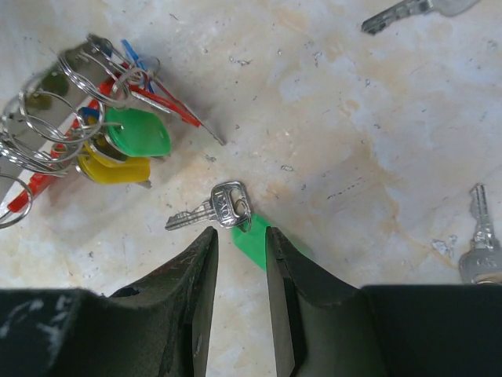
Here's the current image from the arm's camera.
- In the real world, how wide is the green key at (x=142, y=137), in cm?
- 2.2 cm
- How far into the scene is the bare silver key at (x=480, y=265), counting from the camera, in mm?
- 150 mm
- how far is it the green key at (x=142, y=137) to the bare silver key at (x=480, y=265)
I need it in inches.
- 6.9 in
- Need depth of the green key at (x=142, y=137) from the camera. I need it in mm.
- 146 mm
